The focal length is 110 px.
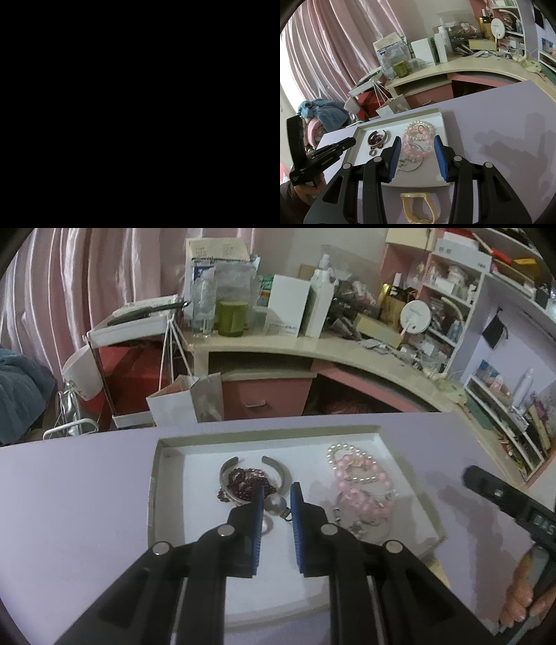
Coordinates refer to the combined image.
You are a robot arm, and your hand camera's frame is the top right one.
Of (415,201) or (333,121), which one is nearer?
(415,201)

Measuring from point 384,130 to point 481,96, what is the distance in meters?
0.32

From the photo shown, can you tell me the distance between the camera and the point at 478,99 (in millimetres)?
278

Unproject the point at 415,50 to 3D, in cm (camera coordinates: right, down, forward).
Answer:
(-1.3, -38.0, 57.1)

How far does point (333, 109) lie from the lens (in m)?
0.87

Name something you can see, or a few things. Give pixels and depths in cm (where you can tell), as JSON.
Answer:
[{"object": "tan watch", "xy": [416, 209]}, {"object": "open silver cuff", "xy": [380, 143], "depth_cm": 27.2}, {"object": "lilac table", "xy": [496, 124], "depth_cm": 20.1}, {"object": "pearl strand", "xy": [426, 126]}, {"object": "small ring", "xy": [372, 153]}, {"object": "white tray", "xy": [444, 136], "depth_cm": 21.5}]

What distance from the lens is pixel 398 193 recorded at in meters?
0.16

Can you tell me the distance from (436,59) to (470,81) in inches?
10.63

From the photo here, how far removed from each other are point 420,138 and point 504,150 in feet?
0.63

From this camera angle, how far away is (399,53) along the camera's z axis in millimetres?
585

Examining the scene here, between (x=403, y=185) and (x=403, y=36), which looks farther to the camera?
(x=403, y=36)

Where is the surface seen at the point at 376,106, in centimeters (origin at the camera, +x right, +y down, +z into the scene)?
(-27.6, -3.7, 67.2)

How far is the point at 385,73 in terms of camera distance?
62.8 centimetres

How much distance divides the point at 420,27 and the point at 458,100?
2.632 ft

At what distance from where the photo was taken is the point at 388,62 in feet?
1.91

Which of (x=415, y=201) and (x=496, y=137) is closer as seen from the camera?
(x=415, y=201)

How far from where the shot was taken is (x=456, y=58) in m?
0.61

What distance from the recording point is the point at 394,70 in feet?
2.03
